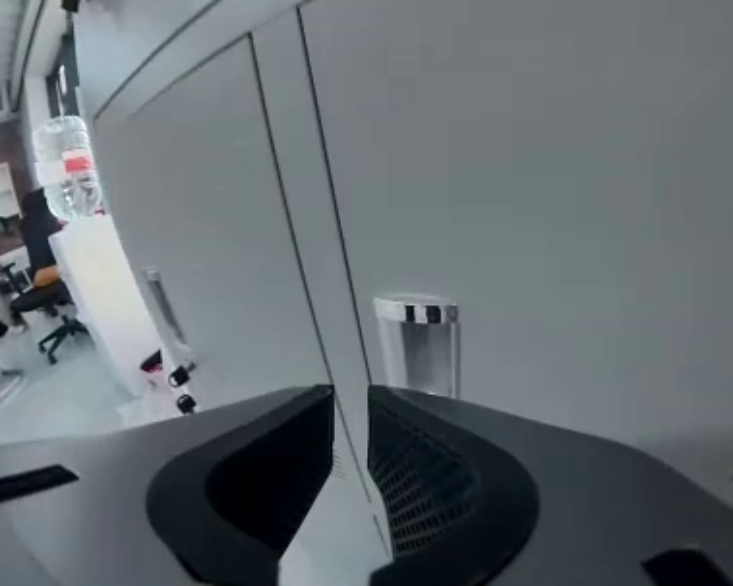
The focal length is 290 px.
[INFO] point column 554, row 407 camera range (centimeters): 13.1
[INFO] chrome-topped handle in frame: yes
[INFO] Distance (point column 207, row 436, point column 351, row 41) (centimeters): 14.2
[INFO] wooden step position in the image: not in the image
